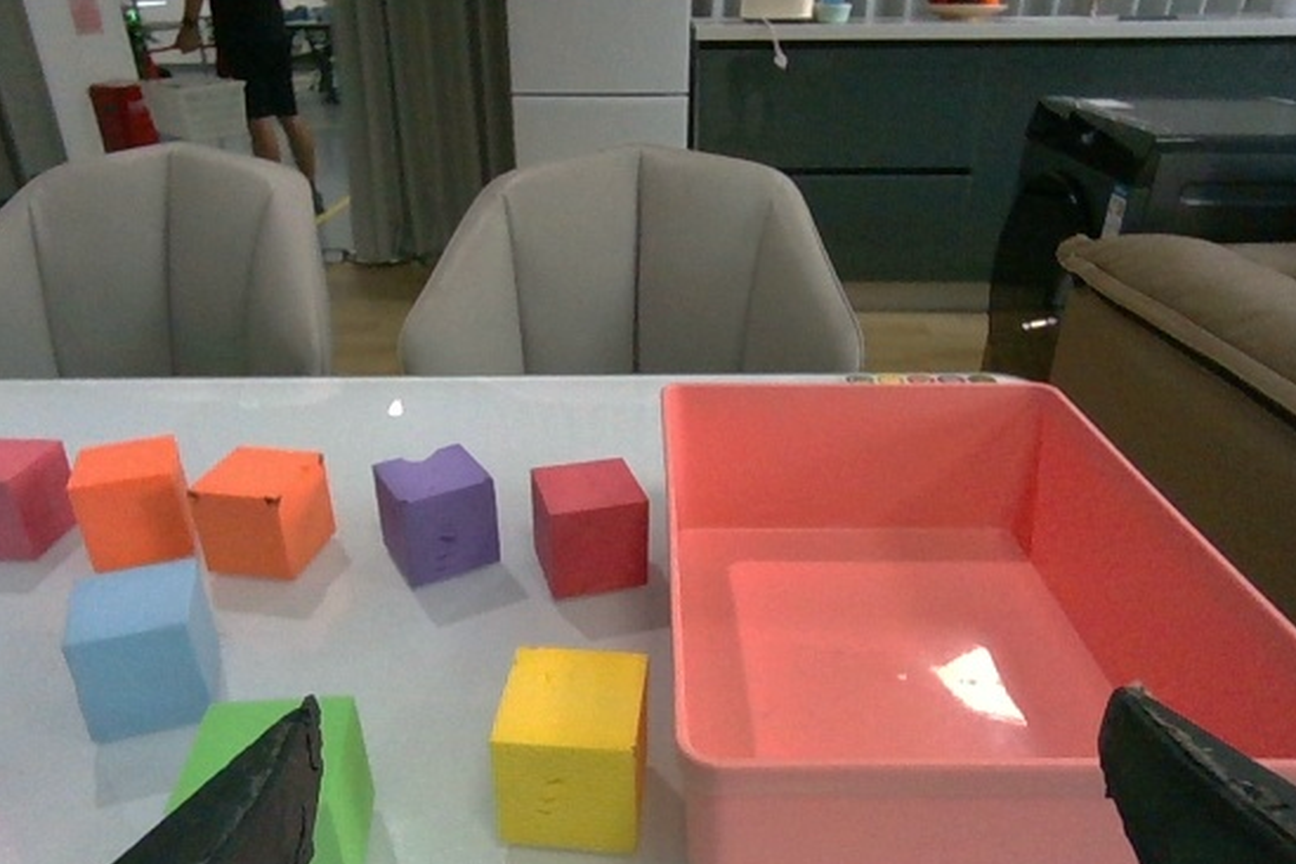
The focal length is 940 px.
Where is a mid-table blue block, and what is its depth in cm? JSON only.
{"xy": [140, 629], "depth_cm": 44.3}
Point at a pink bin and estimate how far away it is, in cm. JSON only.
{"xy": [928, 574], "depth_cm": 58.1}
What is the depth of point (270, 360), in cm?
103.1
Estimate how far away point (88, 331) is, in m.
1.107
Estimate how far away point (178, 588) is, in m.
0.472
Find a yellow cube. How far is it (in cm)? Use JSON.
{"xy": [572, 721], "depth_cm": 38.5}
